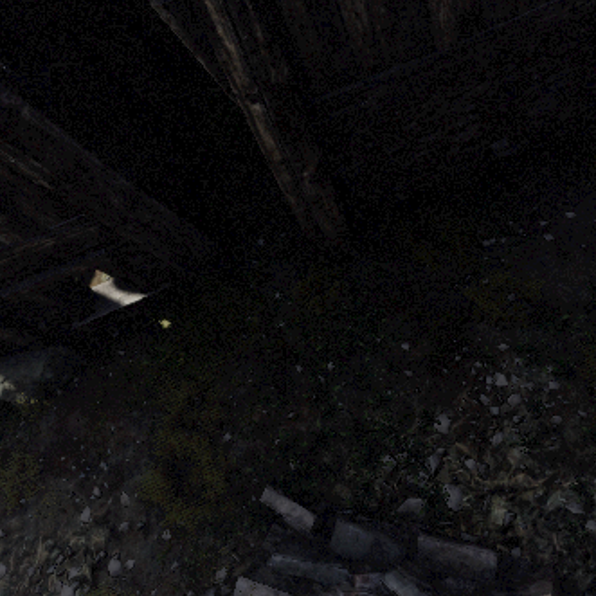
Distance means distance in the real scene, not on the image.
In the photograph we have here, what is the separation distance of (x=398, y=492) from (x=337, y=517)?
0.67 m

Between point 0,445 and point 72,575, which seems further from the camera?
point 0,445

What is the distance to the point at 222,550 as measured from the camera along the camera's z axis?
6.23 m

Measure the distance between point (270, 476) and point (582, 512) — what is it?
3.09 m

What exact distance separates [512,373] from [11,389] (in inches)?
250

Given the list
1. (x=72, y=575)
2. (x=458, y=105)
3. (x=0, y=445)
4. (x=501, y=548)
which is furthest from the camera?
(x=0, y=445)

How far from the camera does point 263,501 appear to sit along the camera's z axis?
248 inches

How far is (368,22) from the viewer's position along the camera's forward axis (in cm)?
488

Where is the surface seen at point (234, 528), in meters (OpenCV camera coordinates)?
(-0.66, 2.40, 6.44)

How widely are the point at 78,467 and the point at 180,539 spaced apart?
1758 millimetres

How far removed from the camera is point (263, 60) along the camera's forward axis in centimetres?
464

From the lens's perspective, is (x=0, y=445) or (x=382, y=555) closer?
(x=382, y=555)

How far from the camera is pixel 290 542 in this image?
6026 mm

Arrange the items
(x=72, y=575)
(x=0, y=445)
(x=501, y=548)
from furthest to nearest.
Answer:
(x=0, y=445) > (x=72, y=575) > (x=501, y=548)

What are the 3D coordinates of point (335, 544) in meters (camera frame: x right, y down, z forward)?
(0.38, 2.33, 5.83)

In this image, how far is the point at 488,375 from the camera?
6.24 m

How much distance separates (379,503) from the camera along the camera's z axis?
6.12 m

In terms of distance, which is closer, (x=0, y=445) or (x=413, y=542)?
(x=413, y=542)

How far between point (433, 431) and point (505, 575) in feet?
4.56

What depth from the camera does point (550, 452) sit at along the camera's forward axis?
18.9ft

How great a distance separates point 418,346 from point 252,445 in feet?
7.20

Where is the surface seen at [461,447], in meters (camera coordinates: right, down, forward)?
(1.69, 1.49, 6.06)

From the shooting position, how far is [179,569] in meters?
6.45
